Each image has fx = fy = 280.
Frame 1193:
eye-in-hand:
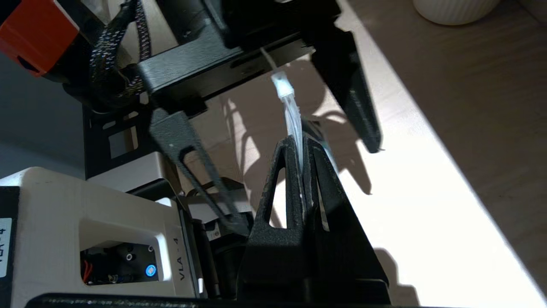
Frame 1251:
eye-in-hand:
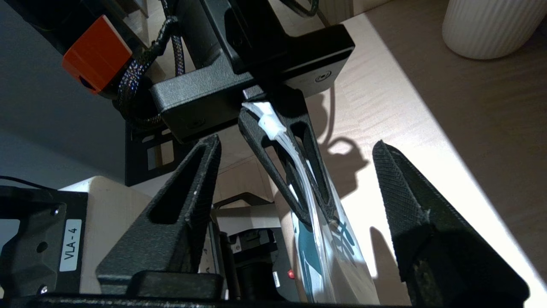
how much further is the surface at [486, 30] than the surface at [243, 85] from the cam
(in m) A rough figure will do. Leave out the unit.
0.13
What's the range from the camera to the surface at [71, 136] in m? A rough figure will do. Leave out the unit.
0.94
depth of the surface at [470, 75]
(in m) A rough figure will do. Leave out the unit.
0.32
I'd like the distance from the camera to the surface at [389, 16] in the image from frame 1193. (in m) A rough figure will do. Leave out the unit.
0.34
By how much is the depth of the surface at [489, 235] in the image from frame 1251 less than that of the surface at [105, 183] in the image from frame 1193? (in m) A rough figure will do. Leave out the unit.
0.23
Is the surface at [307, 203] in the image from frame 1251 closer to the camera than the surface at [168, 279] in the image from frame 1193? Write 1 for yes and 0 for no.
1
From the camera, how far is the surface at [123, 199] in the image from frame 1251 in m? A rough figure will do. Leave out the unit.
0.29
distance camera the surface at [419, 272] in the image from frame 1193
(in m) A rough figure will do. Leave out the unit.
0.24
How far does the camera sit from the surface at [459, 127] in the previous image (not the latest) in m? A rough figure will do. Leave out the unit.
0.27
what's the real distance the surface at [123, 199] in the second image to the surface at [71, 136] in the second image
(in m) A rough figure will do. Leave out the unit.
0.85
